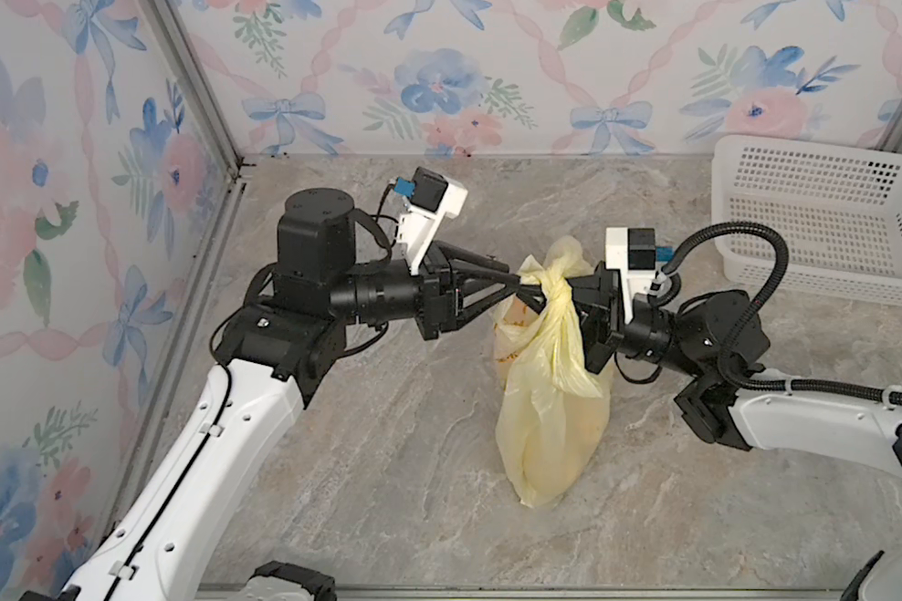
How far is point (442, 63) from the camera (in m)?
1.12
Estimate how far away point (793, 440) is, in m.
0.60
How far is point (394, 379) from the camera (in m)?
0.96
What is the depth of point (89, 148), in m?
0.87
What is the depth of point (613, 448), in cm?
90.4
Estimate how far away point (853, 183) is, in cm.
113.7
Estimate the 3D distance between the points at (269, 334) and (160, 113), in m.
0.69
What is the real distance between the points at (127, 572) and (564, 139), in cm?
97.3
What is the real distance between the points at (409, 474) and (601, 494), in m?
0.25
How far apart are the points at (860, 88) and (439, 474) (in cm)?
91.8
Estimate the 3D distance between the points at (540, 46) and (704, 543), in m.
0.76
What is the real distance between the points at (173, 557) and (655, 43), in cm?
95.0
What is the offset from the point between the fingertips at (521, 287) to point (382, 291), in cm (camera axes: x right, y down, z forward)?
-12.5, -0.2, -6.8
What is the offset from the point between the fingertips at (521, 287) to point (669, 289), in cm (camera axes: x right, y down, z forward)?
14.9, 0.2, 0.3
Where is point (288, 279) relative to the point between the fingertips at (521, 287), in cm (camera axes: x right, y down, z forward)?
-19.5, -1.6, -11.2
